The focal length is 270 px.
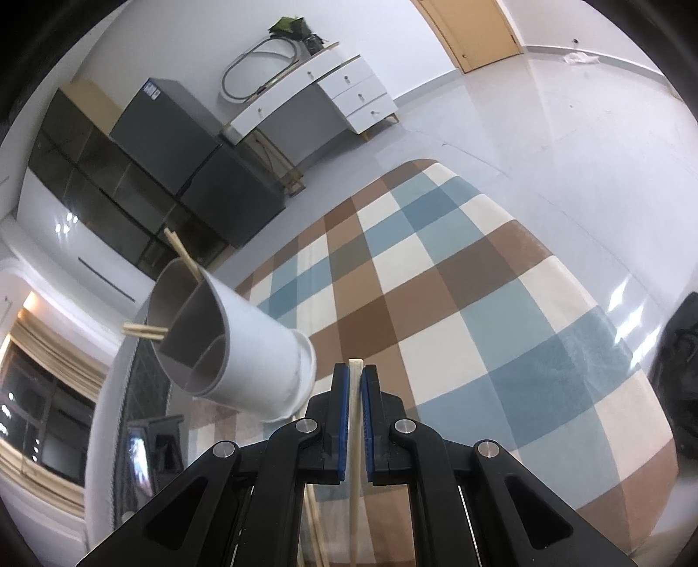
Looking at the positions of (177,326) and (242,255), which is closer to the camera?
(177,326)

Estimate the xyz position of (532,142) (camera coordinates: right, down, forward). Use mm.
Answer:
(704, -639, 756)

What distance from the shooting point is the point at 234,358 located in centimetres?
20.4

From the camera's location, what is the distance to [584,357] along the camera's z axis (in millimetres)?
140

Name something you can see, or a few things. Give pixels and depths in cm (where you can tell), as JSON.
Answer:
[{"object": "dark cabinet", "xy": [183, 144], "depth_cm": 120.1}, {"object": "holder", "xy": [257, 349], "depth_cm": 22.5}, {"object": "single chopstick", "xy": [354, 432]}, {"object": "white desk", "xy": [331, 87], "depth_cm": 126.9}, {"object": "checked cloth", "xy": [458, 305], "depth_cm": 23.1}]

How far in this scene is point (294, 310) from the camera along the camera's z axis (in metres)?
0.372

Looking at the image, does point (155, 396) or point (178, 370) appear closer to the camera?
point (178, 370)

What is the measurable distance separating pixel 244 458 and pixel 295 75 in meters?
1.807

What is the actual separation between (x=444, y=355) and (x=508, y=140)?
1112 millimetres

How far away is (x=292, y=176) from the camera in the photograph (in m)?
1.909

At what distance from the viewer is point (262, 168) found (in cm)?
172.9

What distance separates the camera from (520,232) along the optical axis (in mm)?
226

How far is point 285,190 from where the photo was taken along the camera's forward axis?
1881mm

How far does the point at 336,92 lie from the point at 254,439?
180.1 centimetres

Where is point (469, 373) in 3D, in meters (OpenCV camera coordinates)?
(0.089, 0.055, 0.193)

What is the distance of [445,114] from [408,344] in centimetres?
165.4

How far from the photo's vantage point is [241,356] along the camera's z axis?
209 millimetres

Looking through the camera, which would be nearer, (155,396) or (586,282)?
(586,282)
